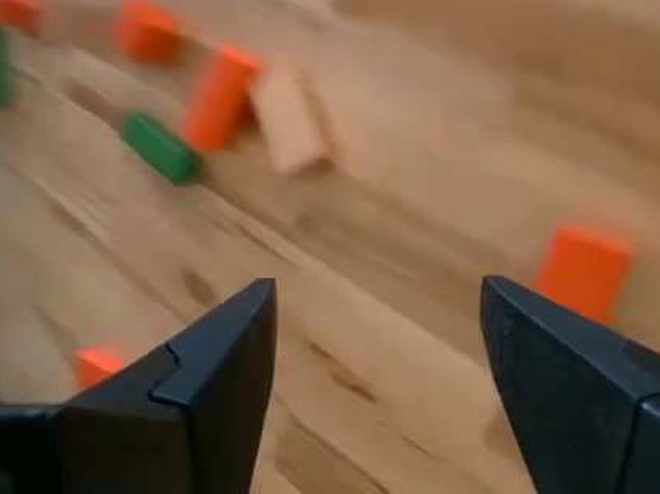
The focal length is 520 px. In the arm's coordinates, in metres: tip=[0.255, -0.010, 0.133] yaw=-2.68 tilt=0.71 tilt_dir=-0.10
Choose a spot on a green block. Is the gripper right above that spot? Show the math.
Green block: pixel (161, 150)
Where the gripper would land: (553, 250)
Offset right in the picture ≈ -0.247 m
Offset up in the picture ≈ 0.057 m
Picture right, in the arm's axes = (cos(yaw), sin(yaw)) = (cos(-2.68), sin(-2.68)) = (-0.895, -0.445)
Picture up, in the arm's axes = (-sin(yaw), cos(yaw)) = (0.445, -0.895)
Move = offset right × picture right + offset up × picture up = -0.247 × (-0.895, -0.445) + 0.057 × (0.445, -0.895) = (0.246, 0.059) m
New position = tip + move = (0.255, -0.010) + (0.246, 0.059) = (0.501, 0.049) m
Distance to move = √(0.246² + 0.059²) = 0.253 m
Lined up (within 0.02 m)? 0.253 ≥ 0.02, so no
